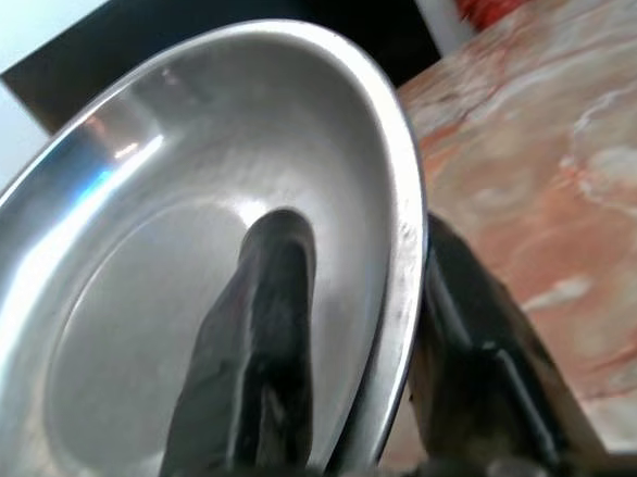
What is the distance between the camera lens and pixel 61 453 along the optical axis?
5.60 inches

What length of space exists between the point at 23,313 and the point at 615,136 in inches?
14.73

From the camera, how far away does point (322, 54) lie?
121 millimetres

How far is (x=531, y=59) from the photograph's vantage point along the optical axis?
57.1cm

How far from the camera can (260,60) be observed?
14.4cm

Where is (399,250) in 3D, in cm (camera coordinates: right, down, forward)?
(1.4, 0.2, 7.3)

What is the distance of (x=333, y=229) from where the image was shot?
0.125 m

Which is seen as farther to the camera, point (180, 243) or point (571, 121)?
point (571, 121)

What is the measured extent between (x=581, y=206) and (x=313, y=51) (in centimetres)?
22.6

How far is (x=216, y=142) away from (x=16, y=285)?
0.348ft

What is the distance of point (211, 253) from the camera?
0.499 feet

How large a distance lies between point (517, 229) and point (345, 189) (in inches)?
8.35

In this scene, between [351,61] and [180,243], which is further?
[180,243]

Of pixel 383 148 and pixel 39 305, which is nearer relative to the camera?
pixel 383 148

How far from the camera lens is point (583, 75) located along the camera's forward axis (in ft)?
1.386

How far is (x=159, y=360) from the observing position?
0.455 ft

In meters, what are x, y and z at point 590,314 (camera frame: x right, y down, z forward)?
(0.132, 0.037, 0.207)

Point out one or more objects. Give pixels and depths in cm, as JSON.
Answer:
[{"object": "plate", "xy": [147, 263], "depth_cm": 17.0}]
